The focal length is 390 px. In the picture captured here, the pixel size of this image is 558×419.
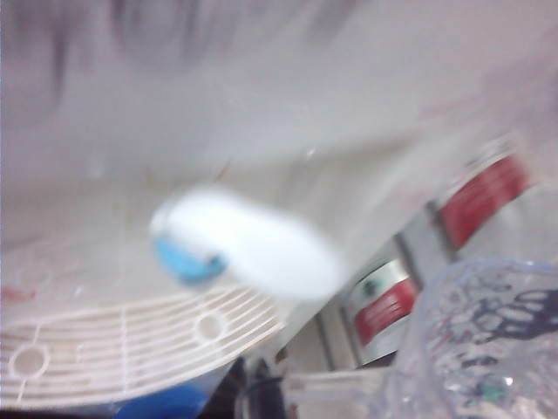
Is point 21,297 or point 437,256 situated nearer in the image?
point 21,297

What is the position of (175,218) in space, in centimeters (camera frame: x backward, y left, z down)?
(-10.1, 2.8, 0.2)

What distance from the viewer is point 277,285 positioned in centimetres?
9.3

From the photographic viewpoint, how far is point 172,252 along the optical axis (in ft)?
0.360

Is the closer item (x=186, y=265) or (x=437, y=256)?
(x=186, y=265)

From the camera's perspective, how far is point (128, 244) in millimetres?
206

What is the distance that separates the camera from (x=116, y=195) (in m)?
0.159

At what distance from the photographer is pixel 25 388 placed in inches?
10.29

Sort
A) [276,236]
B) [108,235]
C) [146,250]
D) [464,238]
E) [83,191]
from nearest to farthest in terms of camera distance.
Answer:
[276,236] → [83,191] → [108,235] → [146,250] → [464,238]

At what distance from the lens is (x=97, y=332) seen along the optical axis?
28.4 centimetres

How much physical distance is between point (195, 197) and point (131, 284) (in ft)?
0.602

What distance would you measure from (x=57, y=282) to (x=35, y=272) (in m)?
0.020

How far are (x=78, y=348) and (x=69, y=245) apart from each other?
123mm

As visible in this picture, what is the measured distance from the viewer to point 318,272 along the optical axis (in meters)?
0.096

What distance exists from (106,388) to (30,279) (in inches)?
3.90

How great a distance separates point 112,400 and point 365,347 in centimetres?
56.1

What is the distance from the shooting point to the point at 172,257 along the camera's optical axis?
111 millimetres

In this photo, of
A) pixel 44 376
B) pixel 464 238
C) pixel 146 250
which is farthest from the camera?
pixel 464 238

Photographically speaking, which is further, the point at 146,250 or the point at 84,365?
the point at 84,365

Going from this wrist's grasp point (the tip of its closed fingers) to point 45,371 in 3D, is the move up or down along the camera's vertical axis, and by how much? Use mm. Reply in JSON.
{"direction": "down", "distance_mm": 71}

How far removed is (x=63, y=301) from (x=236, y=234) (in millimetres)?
219

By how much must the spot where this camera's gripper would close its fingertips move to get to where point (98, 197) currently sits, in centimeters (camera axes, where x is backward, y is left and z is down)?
(-6.3, 6.5, -4.3)

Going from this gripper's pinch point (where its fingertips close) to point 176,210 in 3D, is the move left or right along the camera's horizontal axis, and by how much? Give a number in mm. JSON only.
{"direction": "left", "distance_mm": 19}

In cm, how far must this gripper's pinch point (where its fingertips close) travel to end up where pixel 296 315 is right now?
21.1

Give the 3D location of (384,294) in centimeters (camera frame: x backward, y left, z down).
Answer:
(-68.7, -16.9, 14.5)

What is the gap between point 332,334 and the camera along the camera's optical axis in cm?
85.5

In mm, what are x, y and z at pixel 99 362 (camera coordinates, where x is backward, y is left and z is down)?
(-277, 130, 106)
